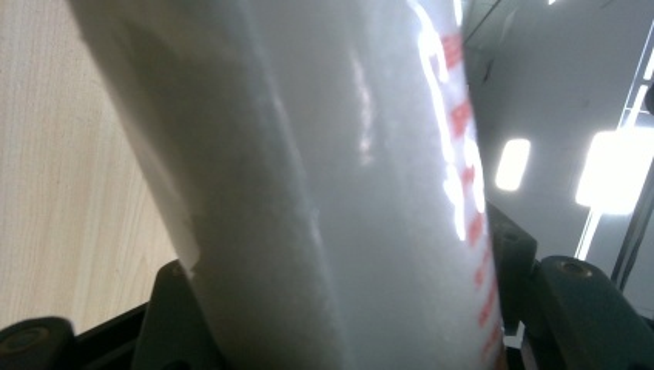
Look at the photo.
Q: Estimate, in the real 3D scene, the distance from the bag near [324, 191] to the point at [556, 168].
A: Approx. 7 feet
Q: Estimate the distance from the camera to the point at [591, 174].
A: Approx. 5 feet
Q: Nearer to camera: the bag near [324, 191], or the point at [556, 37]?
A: The bag near [324, 191]
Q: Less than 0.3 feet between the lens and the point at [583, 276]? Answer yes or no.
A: Yes
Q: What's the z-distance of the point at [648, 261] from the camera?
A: Approx. 5 feet
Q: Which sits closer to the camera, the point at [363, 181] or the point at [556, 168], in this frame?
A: The point at [363, 181]
